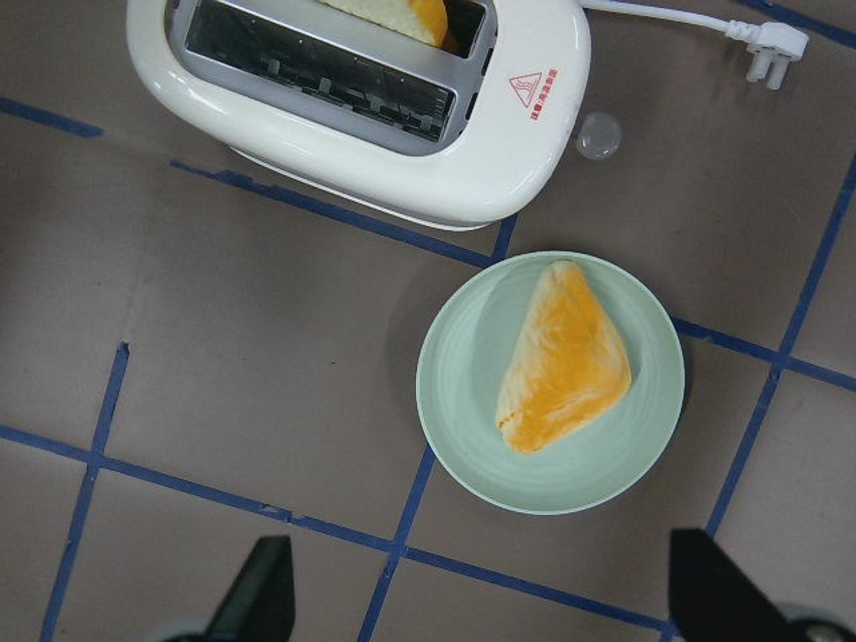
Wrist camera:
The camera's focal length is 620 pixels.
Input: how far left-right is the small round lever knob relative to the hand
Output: 7.5 cm to the right
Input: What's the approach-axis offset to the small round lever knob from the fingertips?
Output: ~17.5 cm
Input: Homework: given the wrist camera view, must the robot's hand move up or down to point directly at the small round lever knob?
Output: up
